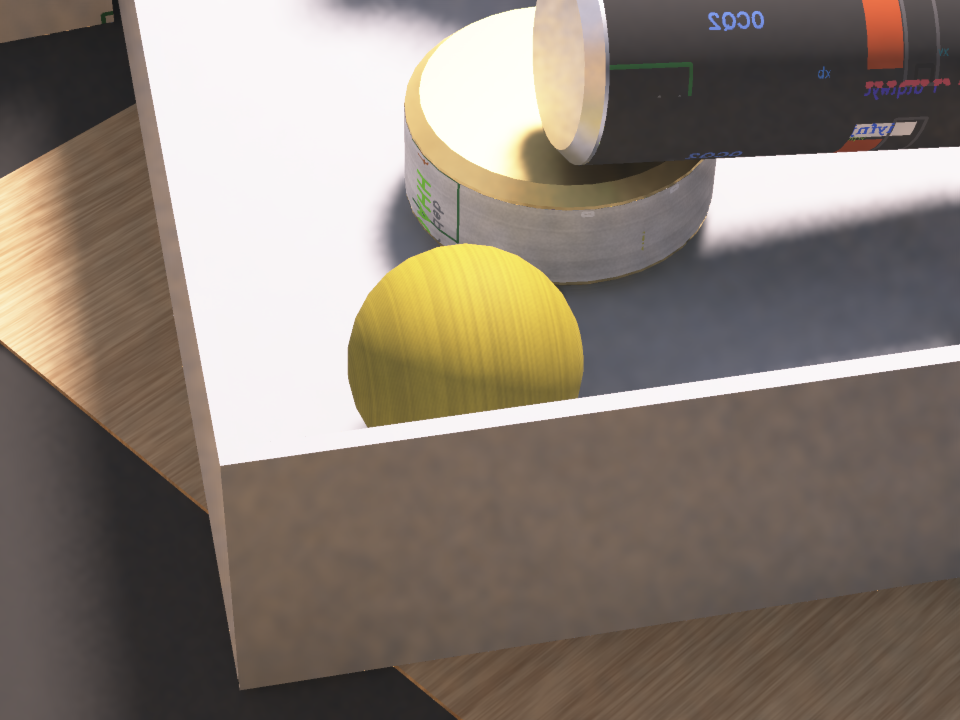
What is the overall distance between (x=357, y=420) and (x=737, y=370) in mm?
99

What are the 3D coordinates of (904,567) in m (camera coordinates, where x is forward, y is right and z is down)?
(0.568, 0.100, 0.049)

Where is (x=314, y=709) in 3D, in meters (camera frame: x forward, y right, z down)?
(0.546, -0.038, 0.079)

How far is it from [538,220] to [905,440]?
12.8 centimetres

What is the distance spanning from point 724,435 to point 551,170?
124 mm

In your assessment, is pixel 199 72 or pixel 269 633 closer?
pixel 269 633

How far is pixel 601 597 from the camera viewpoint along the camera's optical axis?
1.811 ft

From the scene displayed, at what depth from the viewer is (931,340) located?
2.064ft

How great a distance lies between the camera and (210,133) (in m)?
0.69

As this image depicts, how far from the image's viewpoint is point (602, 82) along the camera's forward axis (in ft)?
1.91

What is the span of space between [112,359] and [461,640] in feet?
0.43

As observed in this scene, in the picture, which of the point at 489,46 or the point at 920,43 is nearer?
the point at 920,43

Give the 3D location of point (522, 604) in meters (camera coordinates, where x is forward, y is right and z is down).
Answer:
(0.548, 0.010, 0.056)

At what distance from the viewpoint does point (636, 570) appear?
0.55 meters

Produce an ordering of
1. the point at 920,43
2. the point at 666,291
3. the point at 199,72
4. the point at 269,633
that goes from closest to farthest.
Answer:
the point at 269,633, the point at 920,43, the point at 666,291, the point at 199,72

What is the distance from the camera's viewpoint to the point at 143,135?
676 mm

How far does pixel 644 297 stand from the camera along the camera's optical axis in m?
0.64

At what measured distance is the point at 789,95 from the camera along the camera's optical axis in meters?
0.59

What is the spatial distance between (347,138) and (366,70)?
0.03 metres

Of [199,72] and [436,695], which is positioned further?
[199,72]

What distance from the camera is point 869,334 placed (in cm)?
63.0

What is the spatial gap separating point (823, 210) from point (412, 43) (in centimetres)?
13.6

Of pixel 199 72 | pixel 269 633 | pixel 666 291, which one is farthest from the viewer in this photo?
pixel 199 72
